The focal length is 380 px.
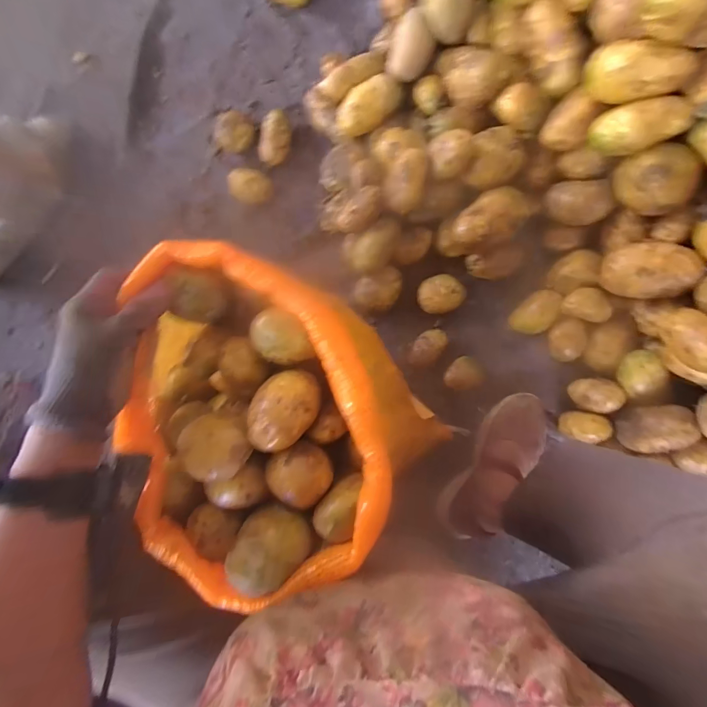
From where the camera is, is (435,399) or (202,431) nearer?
(202,431)

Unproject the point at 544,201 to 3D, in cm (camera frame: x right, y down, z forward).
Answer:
(28.3, -22.5, 56.1)

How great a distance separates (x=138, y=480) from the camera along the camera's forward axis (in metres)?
0.34

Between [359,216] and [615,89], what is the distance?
0.35m

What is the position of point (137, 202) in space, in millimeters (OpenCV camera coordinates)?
(-495, -346, 870)

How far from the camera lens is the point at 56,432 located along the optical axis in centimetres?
28.2

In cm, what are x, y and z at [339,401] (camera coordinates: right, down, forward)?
(-1.1, 4.0, 31.9)

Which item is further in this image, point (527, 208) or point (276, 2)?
point (276, 2)

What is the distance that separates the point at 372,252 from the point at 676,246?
1.342ft

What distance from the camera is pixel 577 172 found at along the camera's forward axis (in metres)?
0.55

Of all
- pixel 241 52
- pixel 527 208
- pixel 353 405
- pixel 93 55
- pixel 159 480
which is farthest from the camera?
pixel 93 55

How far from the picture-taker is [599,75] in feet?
1.47

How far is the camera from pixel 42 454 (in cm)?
27.5

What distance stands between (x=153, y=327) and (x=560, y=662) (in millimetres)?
384

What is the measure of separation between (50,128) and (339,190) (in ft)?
2.15

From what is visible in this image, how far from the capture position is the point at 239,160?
0.74 meters

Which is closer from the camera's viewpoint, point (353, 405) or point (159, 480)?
point (353, 405)

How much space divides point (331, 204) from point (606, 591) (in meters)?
0.63

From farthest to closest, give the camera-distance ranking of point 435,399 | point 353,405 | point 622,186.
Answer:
point 435,399 → point 622,186 → point 353,405

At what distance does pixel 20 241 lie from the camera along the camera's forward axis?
814 millimetres

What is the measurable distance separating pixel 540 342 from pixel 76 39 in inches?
50.03

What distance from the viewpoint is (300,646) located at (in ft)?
0.80

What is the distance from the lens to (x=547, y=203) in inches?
22.03
